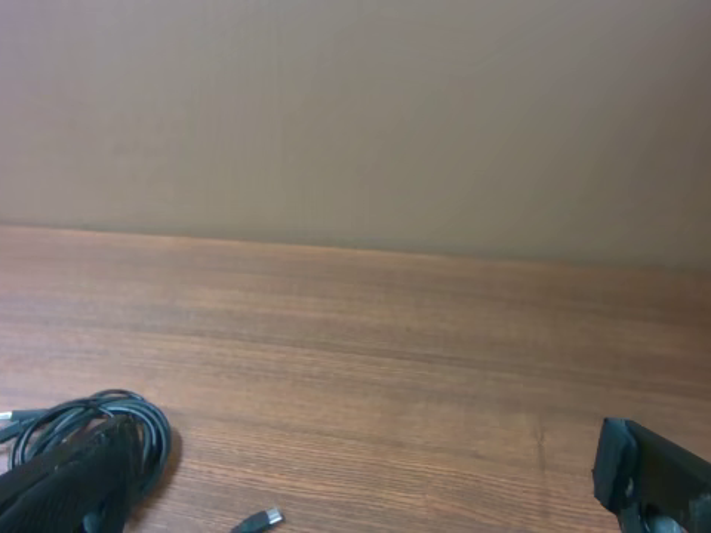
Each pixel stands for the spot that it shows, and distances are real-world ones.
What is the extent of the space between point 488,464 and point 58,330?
41.3 cm

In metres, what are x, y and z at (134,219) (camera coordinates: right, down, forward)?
(-0.319, -0.068, 0.706)

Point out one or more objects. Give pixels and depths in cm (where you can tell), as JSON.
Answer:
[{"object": "loose plug", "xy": [258, 521]}, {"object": "coil", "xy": [88, 418]}, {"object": "plain beige wall", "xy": [381, 119], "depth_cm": 57.8}]

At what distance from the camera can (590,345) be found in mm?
440

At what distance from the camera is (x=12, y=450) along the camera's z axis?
32.7cm

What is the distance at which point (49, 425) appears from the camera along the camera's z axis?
337mm

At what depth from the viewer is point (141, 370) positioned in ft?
1.368

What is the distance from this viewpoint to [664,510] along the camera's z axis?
75mm

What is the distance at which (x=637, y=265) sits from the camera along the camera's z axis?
59.0 centimetres

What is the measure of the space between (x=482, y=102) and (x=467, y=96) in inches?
0.73

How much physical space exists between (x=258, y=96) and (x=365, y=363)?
0.363m

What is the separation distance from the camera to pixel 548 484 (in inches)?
11.94

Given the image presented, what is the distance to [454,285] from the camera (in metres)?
0.550

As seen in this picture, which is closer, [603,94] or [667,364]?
[667,364]

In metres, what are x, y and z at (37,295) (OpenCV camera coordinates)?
(-0.349, 0.032, 0.539)

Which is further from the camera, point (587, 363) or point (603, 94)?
point (603, 94)

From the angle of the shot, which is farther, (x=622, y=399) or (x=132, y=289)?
(x=132, y=289)

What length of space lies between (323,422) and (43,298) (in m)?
0.369
